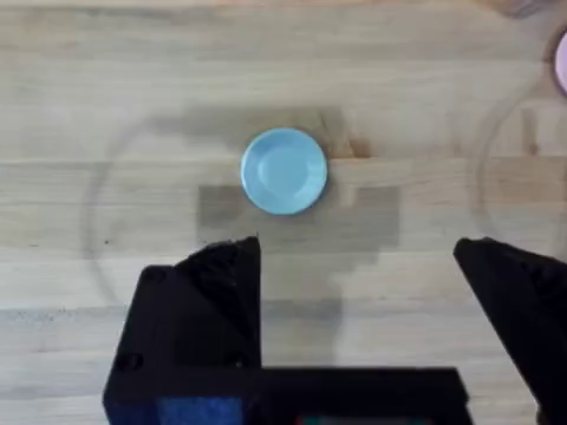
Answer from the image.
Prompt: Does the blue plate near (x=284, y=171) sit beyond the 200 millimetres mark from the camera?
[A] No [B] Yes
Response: B

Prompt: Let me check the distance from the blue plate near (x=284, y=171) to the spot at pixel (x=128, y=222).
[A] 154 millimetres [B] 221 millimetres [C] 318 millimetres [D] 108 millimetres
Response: A

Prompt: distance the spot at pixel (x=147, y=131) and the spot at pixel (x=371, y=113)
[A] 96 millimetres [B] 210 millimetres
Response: B

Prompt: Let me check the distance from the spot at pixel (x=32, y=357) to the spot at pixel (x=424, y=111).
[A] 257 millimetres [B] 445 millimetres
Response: B

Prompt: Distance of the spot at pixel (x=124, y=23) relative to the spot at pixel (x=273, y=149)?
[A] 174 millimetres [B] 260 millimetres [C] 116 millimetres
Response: A

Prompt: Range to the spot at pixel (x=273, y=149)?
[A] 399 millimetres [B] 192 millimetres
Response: A

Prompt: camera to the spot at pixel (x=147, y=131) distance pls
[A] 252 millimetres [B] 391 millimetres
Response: B

